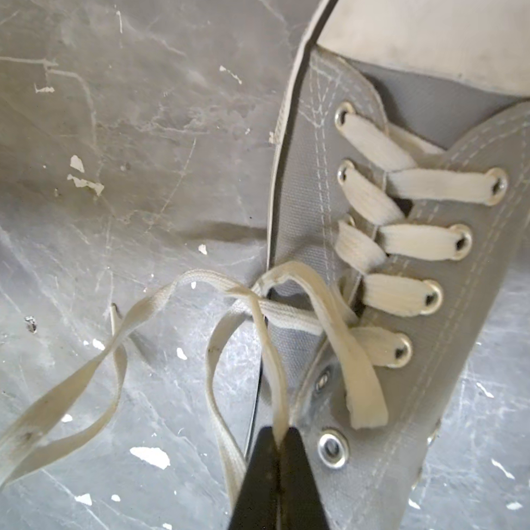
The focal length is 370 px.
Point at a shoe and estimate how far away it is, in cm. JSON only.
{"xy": [443, 75], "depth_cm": 9.8}
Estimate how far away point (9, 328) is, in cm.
23.4
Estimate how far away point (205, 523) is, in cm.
21.2
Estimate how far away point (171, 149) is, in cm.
17.5
